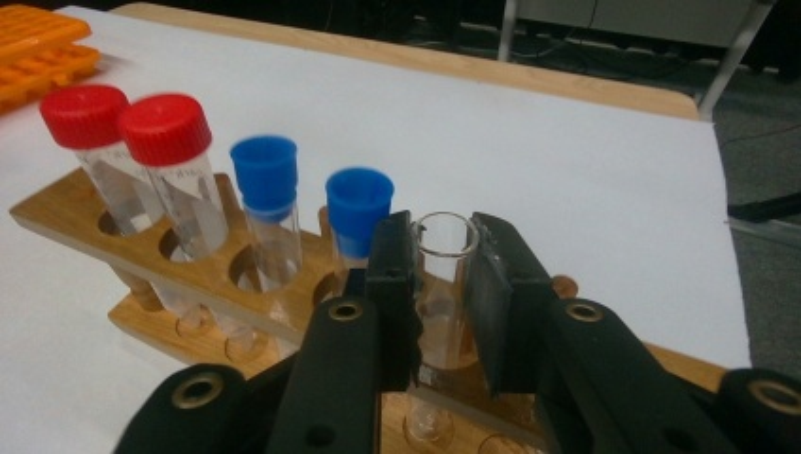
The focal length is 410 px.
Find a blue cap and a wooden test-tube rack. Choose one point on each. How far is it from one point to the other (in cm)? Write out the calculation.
Blue cap: at (263, 156), depth ≈ 10.6 cm
Wooden test-tube rack: at (63, 212), depth ≈ 14.7 cm
Gap across the image ≈ 8.8 cm
Depth gap = 14.7 - 10.6 = 4.1 cm
Distance = √(gap across the image² + depth gap²) = √(8.8² + 4.1²) = 9.7 cm
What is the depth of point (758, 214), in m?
1.044
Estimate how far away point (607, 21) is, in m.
1.450
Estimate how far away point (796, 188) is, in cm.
118.6
